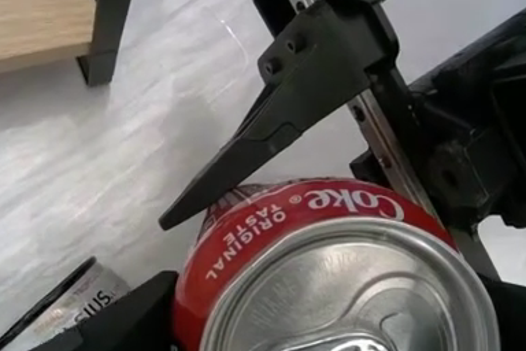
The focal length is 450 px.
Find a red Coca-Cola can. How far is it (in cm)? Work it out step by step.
Position in the image: (337, 347)
Endpoints: (173, 318), (495, 318)
Size in the image = 495 - 173 = 322 px
Physical size ~ 5.9 cm
Depth = focal length * physical size / size in the image = 450 * 5.9 / 322 = 8.2 cm
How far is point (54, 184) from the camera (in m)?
0.207
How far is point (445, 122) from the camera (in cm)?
13.6
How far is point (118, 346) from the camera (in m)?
0.071
